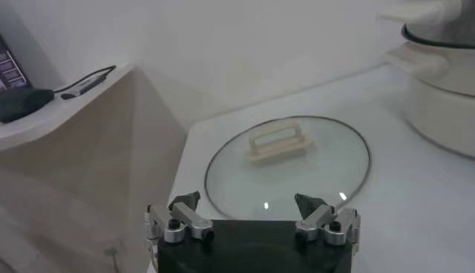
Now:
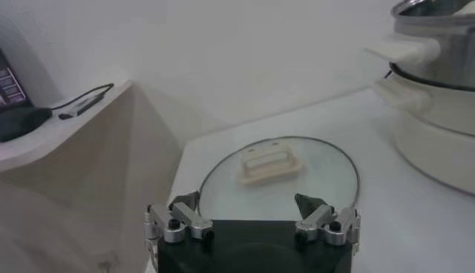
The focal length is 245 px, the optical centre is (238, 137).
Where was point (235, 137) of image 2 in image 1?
[240, 119]
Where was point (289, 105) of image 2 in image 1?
[294, 86]
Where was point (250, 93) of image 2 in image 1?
[255, 75]
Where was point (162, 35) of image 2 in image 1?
[163, 15]
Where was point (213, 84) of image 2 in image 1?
[217, 66]
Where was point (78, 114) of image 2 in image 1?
[81, 93]
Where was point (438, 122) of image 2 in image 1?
[455, 88]
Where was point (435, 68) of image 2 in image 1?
[455, 29]
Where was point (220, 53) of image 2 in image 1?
[224, 32]
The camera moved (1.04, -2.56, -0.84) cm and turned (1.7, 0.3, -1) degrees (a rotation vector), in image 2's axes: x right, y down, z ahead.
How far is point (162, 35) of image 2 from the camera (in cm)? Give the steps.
Same point in image 1: (163, 15)
Lens distortion: small
Without the rotation = (163, 15) rotated by (-1.7, -0.3, 1) degrees = (165, 22)
Shift in y = 22 − 35 = -13 px
Pixels from centre = 22 − 137 = -115 px
Depth = (focal length × move down − pixels from centre × move ahead) ÷ shift = (245 × (-2.56) − (-115) × (-0.84)) ÷ (-13) = (-627.2 − 96.6) ÷ (-13) = -723.8 ÷ (-13) = 55.7 cm
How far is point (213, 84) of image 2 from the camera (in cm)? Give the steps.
Same point in image 1: (217, 66)
Lens distortion: small
Without the rotation = (217, 66) rotated by (-1.7, -0.3, 1) degrees = (217, 73)
Shift in y = 73 − 84 = -11 px
Pixels from centre = 73 − 137 = -64 px
Depth = (focal length × move down − pixels from centre × move ahead) ÷ shift = (245 × (-2.56) − (-64) × (-0.84)) ÷ (-11) = (-627.2 − 53.76) ÷ (-11) = -680.96 ÷ (-11) = 61.9 cm
